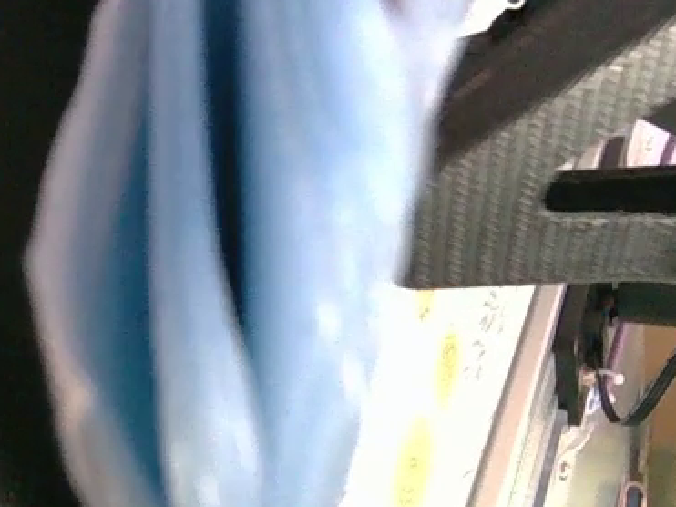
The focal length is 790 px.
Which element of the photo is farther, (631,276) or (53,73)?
(631,276)

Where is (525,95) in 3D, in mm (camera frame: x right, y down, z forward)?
(16, -14, 72)

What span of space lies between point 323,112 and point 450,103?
0.047 feet

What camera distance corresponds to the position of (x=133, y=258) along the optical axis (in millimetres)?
61

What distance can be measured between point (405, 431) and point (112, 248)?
0.573 feet

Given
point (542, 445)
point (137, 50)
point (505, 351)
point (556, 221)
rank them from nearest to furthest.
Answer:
point (137, 50), point (556, 221), point (505, 351), point (542, 445)

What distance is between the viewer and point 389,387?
0.687ft

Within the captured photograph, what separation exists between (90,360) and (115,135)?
18mm

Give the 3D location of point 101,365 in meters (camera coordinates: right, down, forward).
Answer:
(-0.019, 0.009, 0.062)

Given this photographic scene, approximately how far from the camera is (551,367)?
421mm

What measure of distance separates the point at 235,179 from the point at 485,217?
0.03 metres

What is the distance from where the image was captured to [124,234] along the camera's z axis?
6.1 cm

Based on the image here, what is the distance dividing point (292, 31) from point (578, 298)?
0.39 meters

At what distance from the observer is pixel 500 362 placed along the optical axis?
0.32 m

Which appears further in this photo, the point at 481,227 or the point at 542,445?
the point at 542,445

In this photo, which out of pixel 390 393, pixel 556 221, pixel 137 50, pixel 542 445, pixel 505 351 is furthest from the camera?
pixel 542 445

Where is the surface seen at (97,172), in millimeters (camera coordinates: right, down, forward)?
(-19, -7, 61)

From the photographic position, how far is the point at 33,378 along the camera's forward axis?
0.07 meters

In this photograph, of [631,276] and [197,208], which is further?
[631,276]

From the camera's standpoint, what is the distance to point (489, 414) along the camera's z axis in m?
0.32

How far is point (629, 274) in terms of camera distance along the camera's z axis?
92 millimetres

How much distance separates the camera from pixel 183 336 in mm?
62
